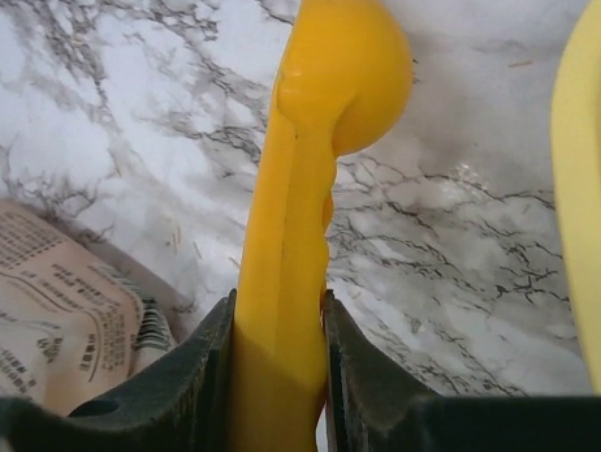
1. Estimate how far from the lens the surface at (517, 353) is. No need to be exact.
In camera coordinates, the surface at (517, 353) has a depth of 22 cm.
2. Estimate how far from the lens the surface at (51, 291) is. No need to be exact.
In camera coordinates, the surface at (51, 291) has a depth of 25 cm.
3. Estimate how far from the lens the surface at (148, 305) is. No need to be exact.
In camera coordinates, the surface at (148, 305) has a depth of 27 cm.
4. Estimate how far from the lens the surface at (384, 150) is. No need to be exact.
In camera coordinates, the surface at (384, 150) has a depth of 25 cm.
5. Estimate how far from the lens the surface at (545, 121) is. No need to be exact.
In camera coordinates, the surface at (545, 121) has a depth of 22 cm.
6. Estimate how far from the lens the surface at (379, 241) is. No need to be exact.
In camera coordinates, the surface at (379, 241) has a depth of 25 cm.
